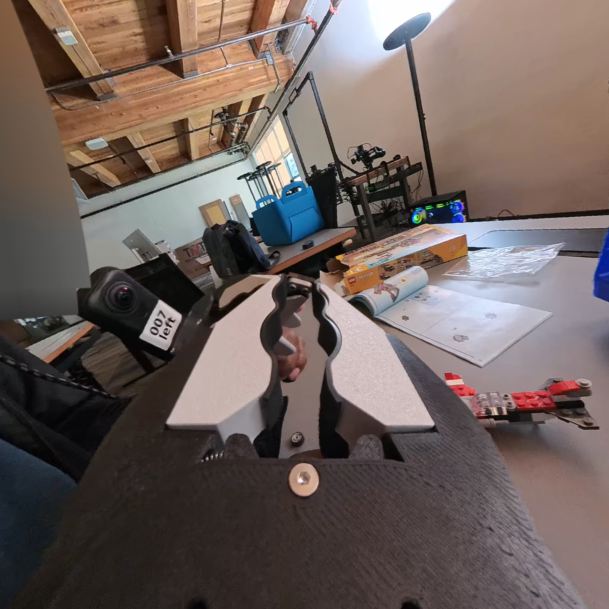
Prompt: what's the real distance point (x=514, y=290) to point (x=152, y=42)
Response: My estimate is 5083 millimeters.

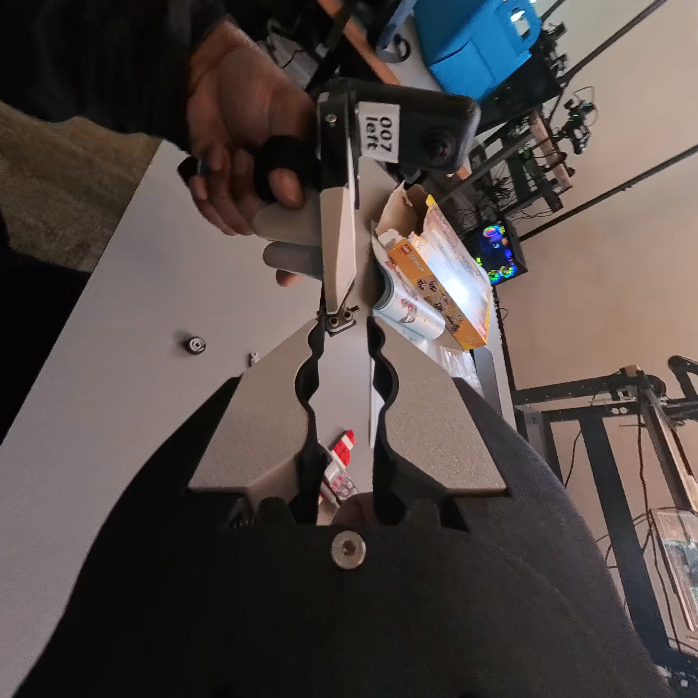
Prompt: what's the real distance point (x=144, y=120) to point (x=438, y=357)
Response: My estimate is 467 millimeters.

